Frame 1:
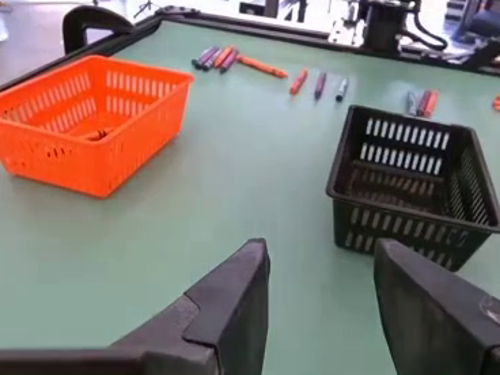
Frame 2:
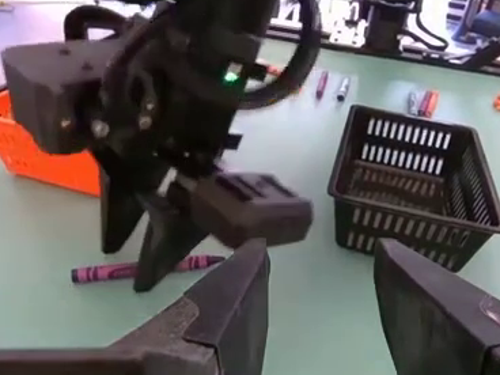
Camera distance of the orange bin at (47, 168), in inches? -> 14.9 in
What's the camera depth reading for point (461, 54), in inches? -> 29.4 in
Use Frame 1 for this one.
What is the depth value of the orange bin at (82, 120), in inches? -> 18.2 in
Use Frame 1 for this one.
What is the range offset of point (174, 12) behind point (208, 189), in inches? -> 15.5 in
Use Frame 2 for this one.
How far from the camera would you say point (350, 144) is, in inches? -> 15.2 in
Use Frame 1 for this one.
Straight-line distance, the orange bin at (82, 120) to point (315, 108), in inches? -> 11.2 in
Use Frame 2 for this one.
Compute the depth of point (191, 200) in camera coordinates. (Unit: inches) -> 8.8 in
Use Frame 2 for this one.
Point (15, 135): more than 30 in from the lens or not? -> no
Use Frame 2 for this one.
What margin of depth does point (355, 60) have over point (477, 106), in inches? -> 4.3 in
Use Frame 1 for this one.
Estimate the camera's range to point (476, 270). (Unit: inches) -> 13.5 in
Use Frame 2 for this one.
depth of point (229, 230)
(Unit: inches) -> 8.1 in
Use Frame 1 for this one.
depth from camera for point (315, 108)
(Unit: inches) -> 22.7 in
